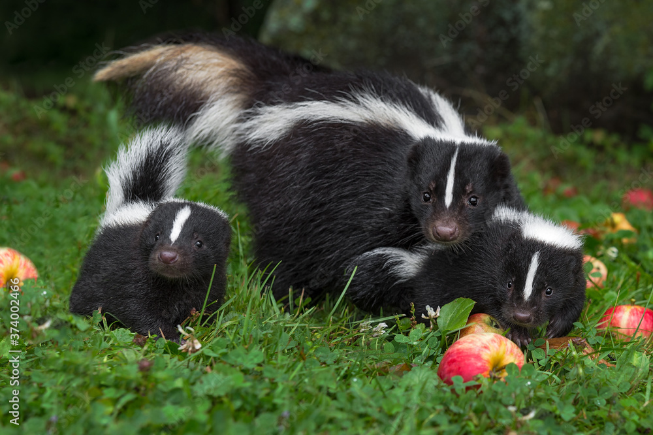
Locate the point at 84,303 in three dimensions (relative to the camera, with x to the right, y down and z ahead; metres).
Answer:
(-1.38, 0.49, 3.70)

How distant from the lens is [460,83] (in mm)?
7965

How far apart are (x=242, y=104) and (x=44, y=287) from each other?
6.00 ft

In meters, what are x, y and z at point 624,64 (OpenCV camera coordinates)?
(3.41, -1.74, 7.41)

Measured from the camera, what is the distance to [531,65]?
7734mm

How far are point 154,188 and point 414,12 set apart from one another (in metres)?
4.80

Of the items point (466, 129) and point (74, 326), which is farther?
point (466, 129)

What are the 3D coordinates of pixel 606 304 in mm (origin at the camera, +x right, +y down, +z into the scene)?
(1843, 569, 4258)

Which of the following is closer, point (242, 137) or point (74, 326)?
point (74, 326)

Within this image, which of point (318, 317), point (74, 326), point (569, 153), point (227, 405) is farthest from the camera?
point (569, 153)

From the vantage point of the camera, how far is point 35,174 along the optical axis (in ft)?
23.3

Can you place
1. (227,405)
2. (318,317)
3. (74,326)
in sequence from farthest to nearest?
(318,317) > (74,326) > (227,405)

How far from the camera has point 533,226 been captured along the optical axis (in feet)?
12.3

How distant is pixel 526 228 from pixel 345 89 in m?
1.57

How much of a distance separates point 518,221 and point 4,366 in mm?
2841

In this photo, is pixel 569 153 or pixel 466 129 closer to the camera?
pixel 466 129

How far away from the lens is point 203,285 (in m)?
3.75

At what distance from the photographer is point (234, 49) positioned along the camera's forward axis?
4793 mm

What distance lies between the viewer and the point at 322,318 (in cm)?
421

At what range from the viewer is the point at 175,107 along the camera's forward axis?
4.68 meters

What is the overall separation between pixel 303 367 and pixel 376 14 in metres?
5.72

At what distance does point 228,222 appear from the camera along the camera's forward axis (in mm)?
3920

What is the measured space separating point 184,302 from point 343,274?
1.08 metres
